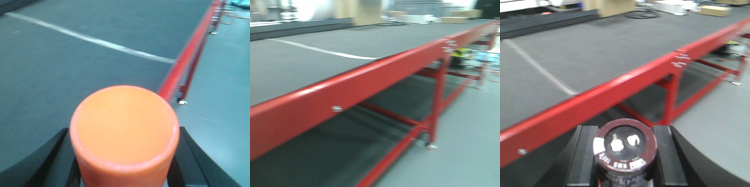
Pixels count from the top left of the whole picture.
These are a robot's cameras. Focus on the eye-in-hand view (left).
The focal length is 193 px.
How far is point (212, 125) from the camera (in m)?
1.713
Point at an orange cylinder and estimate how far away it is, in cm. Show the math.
Pixel: (124, 124)
Endpoints: (70, 136), (179, 136)
Apparent size = 179 - 70 = 109 px
Real size ~ 4.7 cm
Depth = focal length * real size / apparent size = 193 * 4.7 / 109 = 8.3 cm
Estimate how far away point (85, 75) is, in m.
0.582
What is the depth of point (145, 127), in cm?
8.6
